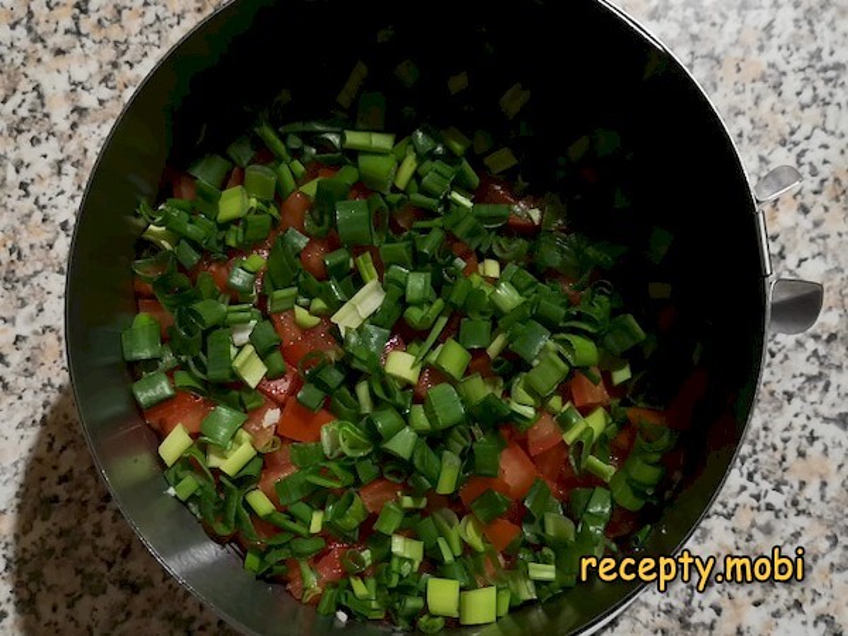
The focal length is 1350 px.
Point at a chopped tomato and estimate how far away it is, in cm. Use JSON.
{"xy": [180, 413], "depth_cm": 36.3}
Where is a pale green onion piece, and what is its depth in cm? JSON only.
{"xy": [359, 307], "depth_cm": 36.7}
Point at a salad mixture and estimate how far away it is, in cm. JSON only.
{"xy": [389, 375], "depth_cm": 36.1}
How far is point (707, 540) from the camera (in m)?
0.379
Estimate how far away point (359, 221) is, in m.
0.363
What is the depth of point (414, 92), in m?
0.380
